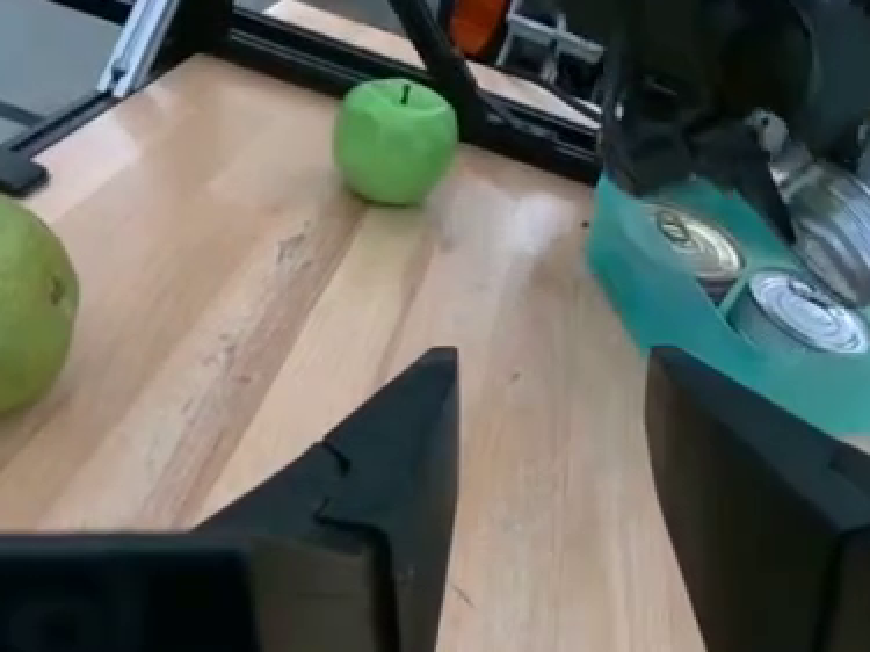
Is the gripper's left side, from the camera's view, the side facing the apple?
yes

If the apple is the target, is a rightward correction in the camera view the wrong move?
yes

